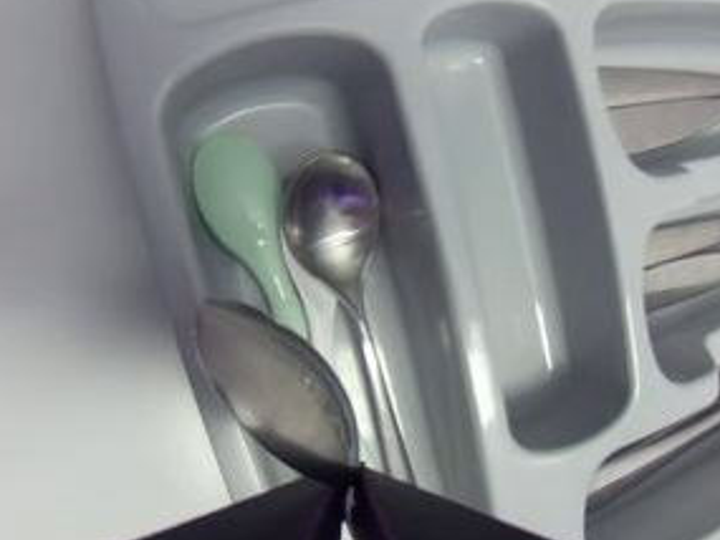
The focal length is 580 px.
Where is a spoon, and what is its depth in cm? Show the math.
Location: (274, 382)
Edge pixels: (200, 310), (355, 466)
Apparent size = √((355 − 200)² + (466 − 310)²) = 220 px
Physical size ≈ 3.7 cm
Distance = focal length × physical size / apparent size = 580 × 3.7 / 220 = 9.8 cm
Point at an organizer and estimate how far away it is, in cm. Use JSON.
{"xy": [415, 59], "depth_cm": 12.8}
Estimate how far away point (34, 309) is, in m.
0.153
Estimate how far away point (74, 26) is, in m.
0.142
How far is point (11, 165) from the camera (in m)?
0.144
